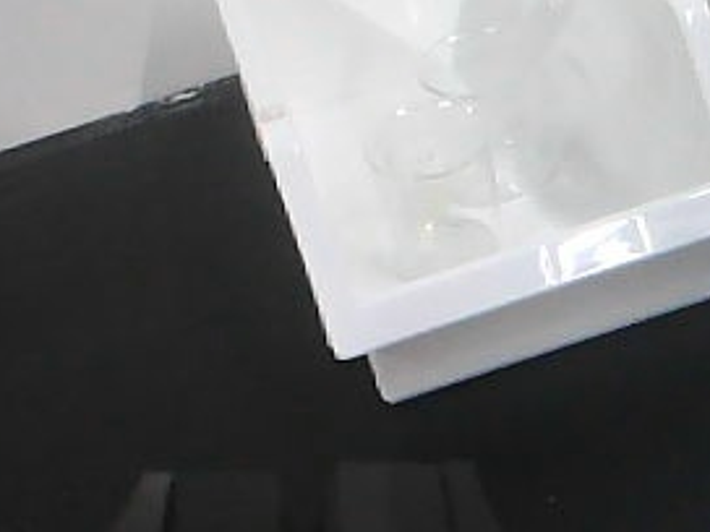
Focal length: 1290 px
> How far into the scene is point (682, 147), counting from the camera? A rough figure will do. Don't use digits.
eighteen inches
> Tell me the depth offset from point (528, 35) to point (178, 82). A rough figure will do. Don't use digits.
five inches
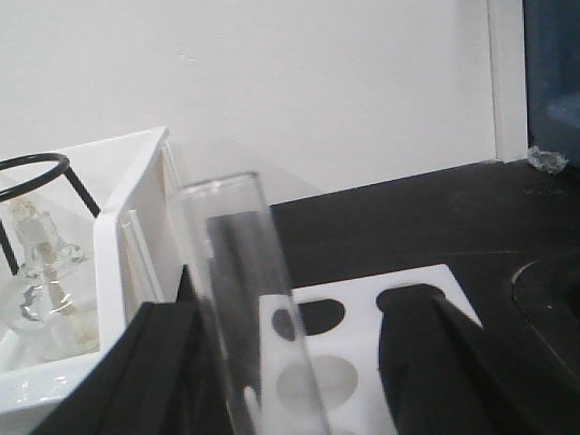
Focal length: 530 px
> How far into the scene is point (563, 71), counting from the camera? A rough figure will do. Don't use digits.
eighteen inches
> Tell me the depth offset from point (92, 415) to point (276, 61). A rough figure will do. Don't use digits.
sixteen inches
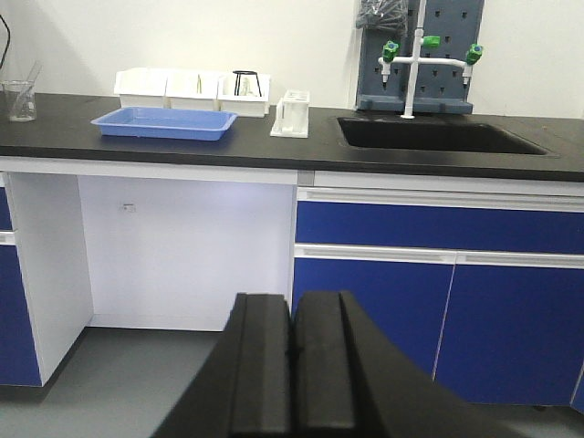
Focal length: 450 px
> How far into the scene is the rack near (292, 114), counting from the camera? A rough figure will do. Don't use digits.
forty-seven inches
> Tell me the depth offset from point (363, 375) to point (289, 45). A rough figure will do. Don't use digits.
sixty inches
